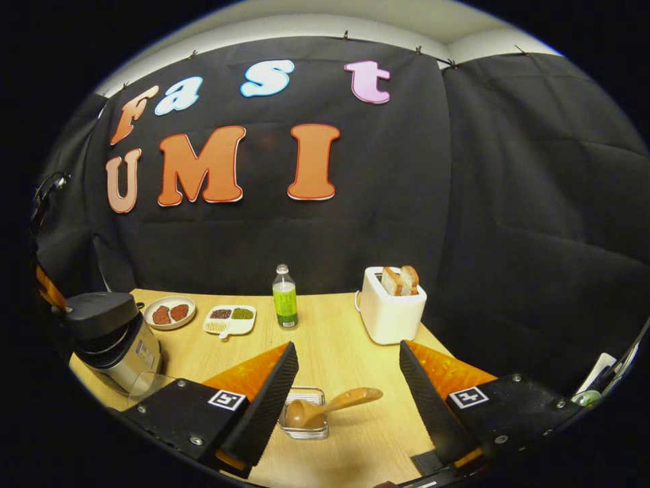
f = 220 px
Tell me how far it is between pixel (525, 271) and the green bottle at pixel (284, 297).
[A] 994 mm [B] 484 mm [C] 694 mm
C

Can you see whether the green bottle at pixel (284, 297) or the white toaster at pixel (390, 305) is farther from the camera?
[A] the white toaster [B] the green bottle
B

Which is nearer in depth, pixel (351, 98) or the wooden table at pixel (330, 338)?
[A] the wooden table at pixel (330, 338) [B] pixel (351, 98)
A

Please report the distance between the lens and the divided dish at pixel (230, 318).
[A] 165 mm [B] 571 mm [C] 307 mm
B

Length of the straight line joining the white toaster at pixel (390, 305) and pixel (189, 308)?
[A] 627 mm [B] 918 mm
A

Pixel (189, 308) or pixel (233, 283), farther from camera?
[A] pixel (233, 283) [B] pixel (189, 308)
A

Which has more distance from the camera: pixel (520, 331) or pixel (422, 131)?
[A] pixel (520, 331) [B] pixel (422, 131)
B

